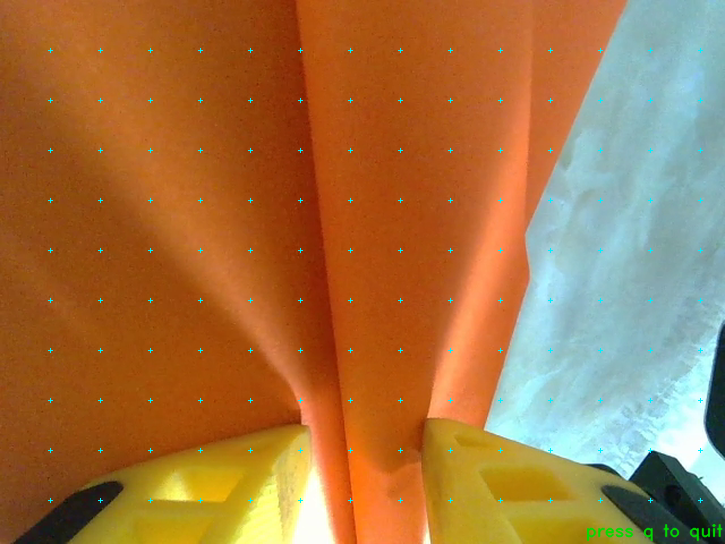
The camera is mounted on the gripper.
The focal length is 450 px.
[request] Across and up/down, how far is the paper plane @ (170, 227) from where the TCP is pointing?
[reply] left by 2.5 cm; up by 5.2 cm
